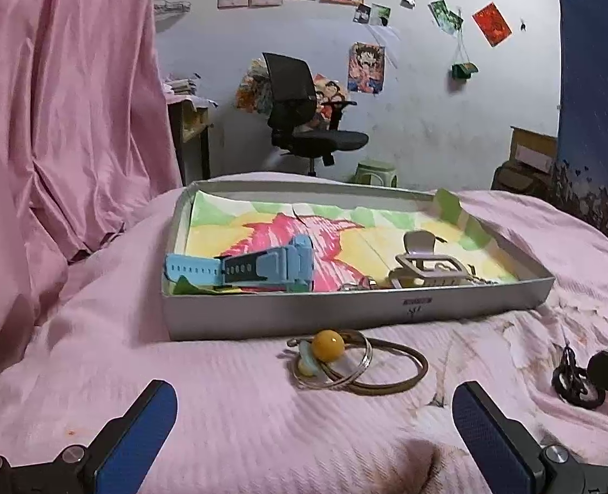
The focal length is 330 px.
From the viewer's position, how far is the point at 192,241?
1.011 ft

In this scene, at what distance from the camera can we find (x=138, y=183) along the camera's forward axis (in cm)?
82.7

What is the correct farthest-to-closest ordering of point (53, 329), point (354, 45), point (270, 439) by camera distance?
1. point (354, 45)
2. point (53, 329)
3. point (270, 439)

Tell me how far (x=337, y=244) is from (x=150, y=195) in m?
0.685

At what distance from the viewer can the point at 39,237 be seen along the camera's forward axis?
0.367 metres

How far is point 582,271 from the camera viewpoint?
0.348 meters

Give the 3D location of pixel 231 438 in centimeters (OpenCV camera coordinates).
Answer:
(-3.2, 8.0, 12.1)

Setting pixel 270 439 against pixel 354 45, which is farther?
pixel 354 45

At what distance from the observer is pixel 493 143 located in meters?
2.368

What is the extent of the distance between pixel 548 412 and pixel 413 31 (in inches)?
99.62

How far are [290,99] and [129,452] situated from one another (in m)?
1.773

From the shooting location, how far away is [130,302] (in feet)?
0.736

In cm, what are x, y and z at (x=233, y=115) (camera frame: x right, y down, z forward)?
(-45.2, -85.4, 199.6)

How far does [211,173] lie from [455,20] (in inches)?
85.04

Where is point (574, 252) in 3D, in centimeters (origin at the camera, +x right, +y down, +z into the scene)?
(44.0, -0.8, 41.0)

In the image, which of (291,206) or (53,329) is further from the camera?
(291,206)

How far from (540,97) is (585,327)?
312.6 cm

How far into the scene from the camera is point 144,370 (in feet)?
0.518

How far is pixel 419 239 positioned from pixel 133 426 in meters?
0.246

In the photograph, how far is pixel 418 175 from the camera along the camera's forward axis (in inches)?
94.35

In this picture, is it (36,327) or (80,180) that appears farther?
(80,180)

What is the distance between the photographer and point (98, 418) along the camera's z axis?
11.8cm

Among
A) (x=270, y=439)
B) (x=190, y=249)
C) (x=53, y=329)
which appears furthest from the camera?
(x=190, y=249)
